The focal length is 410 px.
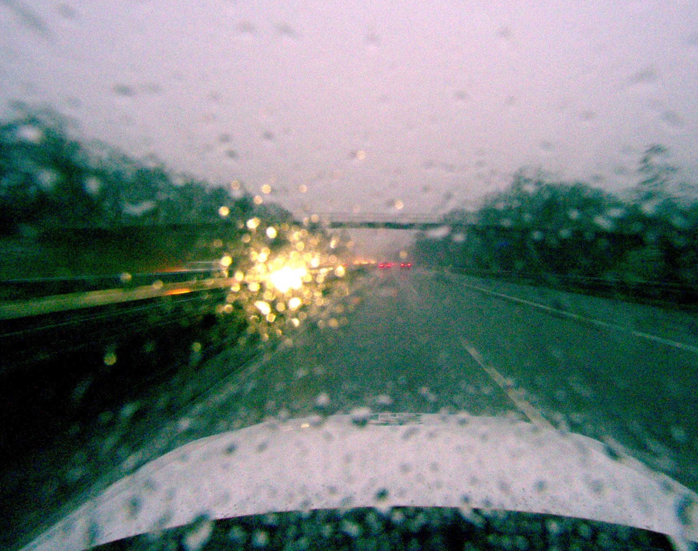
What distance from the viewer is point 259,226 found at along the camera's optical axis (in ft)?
145

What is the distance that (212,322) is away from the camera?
30.6 feet

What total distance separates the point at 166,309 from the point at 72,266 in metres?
39.5

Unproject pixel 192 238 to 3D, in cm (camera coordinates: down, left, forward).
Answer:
(-399, 1641, 4490)

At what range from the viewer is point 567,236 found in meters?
41.0

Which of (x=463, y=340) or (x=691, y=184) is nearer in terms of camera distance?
(x=463, y=340)

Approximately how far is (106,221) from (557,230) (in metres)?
46.6

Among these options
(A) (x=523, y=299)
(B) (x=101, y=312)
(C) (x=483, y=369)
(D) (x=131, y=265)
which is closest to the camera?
(C) (x=483, y=369)

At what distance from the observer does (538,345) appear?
7249mm

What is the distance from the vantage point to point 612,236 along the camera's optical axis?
40.6m

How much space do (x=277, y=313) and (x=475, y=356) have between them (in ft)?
21.6

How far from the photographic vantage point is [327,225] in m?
43.3

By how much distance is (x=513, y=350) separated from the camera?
6844mm

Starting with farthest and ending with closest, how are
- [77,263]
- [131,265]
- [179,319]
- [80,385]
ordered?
[131,265] → [77,263] → [179,319] → [80,385]

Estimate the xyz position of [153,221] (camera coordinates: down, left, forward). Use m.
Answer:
(-5.69, 20.15, 44.19)

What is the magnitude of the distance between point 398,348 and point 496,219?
123ft

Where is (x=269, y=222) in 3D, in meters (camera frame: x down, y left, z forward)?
(-5.53, 8.07, 43.24)

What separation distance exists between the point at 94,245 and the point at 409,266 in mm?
48656

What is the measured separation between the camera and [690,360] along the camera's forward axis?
5844 millimetres

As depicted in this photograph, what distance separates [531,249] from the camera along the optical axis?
41516 mm

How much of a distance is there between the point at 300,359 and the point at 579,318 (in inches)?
319

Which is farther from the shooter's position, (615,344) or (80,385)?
(615,344)
